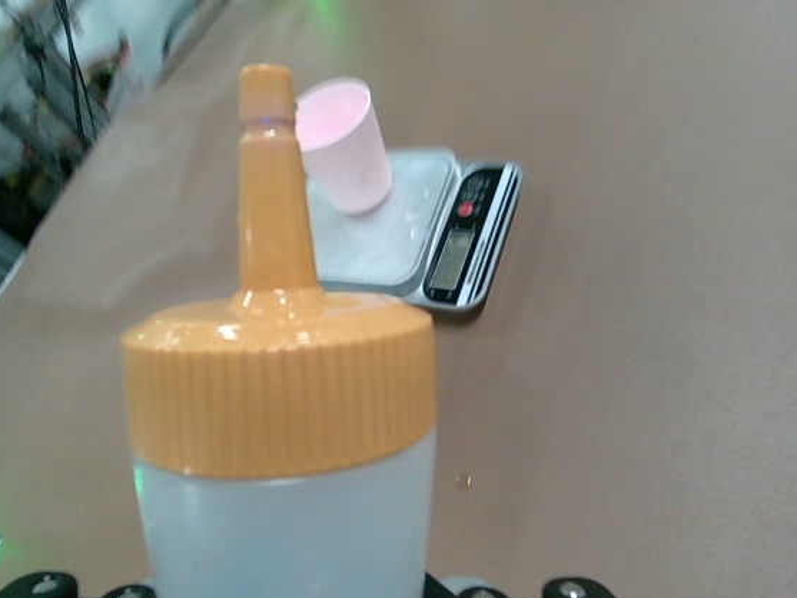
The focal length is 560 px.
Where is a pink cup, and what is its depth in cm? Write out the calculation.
Position in the image: (345, 143)
Edges: (325, 81), (359, 213)
Span in the image = √((359 − 325)² + (213 − 81)²) = 136 px
True span ≈ 10.6 cm
Distance from the camera = focal length × true span / span in the image = 560 × 10.6 / 136 = 43.6 cm
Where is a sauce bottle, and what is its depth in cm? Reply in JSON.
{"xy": [279, 474], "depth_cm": 7.7}
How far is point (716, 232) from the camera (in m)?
0.390
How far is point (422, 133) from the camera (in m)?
0.552
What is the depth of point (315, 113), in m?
0.434
